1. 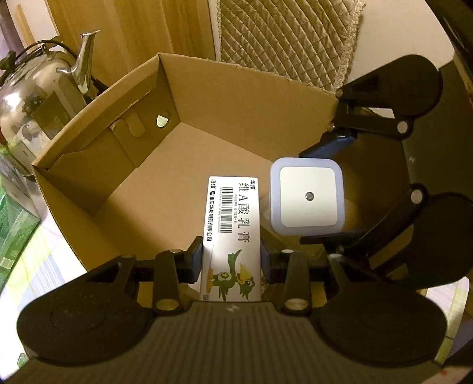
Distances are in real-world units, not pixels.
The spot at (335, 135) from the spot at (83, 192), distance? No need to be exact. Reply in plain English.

As the crow flies, the spot at (335, 135) to the spot at (83, 192) is 0.29m.

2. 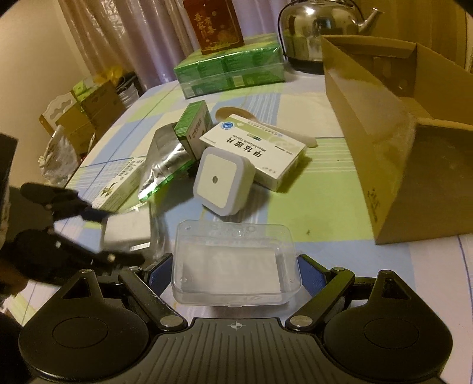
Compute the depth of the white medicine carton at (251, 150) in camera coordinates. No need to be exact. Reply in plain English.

Judging by eye, the white medicine carton at (251, 150) is 0.26m from the camera.

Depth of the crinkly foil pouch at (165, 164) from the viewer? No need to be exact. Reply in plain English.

The crinkly foil pouch at (165, 164) sits 0.25m from the camera.

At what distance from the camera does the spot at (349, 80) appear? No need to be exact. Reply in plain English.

The distance from the camera to the spot at (349, 80) comes out to 0.20m.

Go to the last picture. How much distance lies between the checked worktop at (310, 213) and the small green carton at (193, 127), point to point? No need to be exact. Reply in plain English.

The distance from the checked worktop at (310, 213) to the small green carton at (193, 127) is 0.20m.

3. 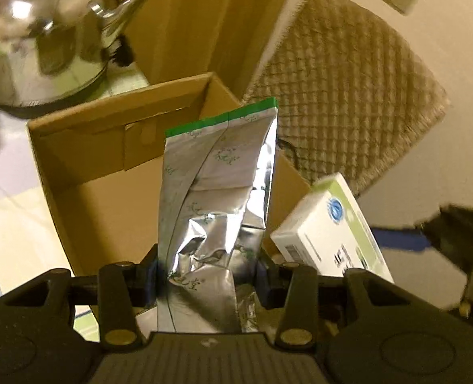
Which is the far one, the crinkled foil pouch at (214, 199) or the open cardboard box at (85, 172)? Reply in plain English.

Of the crinkled foil pouch at (214, 199) and the open cardboard box at (85, 172), the one sitting further away is the open cardboard box.

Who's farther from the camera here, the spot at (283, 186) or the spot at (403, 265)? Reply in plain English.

Comparing the spot at (403, 265) and the spot at (283, 186), the more distant object is the spot at (403, 265).

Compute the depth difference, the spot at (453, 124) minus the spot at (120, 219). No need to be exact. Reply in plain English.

The range offset of the spot at (453, 124) beyond the spot at (120, 219) is 0.17m.

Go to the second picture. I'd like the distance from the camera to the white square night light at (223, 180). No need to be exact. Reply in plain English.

From the lens, the white square night light at (223, 180) is about 0.22m away.

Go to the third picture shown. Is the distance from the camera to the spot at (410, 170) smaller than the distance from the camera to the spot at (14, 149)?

No

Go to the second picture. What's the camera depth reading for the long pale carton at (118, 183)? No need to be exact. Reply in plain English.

Looking through the camera, the long pale carton at (118, 183) is about 0.30m away.

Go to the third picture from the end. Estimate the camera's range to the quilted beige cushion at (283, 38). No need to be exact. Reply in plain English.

The quilted beige cushion at (283, 38) sits 0.49m from the camera.

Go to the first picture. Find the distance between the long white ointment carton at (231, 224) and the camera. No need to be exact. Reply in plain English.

The camera is separated from the long white ointment carton at (231, 224) by 0.15m.

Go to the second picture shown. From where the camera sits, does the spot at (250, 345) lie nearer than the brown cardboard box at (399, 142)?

Yes

